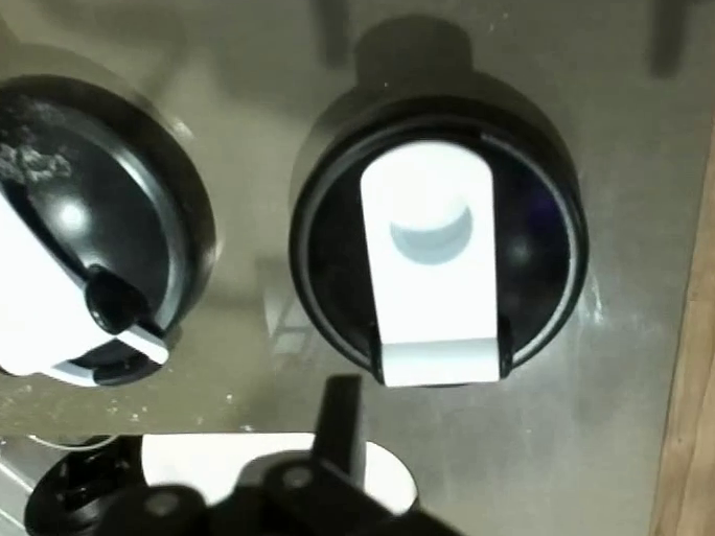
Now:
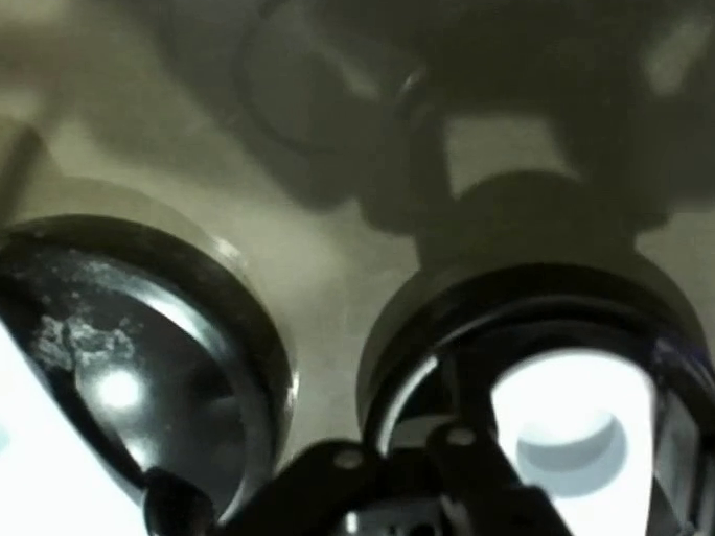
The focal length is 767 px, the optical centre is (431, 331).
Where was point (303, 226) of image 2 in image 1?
[208, 78]
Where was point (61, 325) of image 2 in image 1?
[14, 150]
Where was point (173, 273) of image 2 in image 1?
[100, 112]
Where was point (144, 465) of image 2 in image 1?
[88, 264]
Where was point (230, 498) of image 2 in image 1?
[161, 298]
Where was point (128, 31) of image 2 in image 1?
out of view
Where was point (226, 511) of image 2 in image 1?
[159, 309]
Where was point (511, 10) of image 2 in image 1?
out of view
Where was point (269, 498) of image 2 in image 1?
on the gripper
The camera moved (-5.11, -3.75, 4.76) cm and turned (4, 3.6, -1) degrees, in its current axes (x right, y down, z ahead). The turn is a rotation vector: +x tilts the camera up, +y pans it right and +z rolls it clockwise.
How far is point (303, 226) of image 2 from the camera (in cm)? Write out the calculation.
Same point in image 1: (208, 78)
Lens distortion: small
Without the rotation = (208, 78) rotated by (-4, -3.6, 1) degrees = (164, 127)
Disparity in x = 164 − 303 = -139 px
Pixels from centre = 164 − 431 = -267 px
Depth = (focal length × move right − pixels from centre × move ahead) / disparity = (767 × (-5.11) − (-267) × 4.76) / (-139) = (-3919.37 − (-1270.92)) / (-139) = -2648.45 / (-139) = 19.1 cm
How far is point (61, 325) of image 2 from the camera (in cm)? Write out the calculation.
Same point in image 1: (14, 150)
Lens distortion: small
Without the rotation = (14, 150) rotated by (-4, -3.6, 1) degrees = (-41, 192)
Disparity in y = 192 − 325 = -133 px
Pixels from centre = 192 − 331 = -139 px
Depth = (focal length × move down − pixels from centre × move ahead) / disparity = (767 × (-3.75) − (-139) × 4.76) / (-133) = (-2876.25 − (-661.64)) / (-133) = -2214.61 / (-133) = 16.7 cm
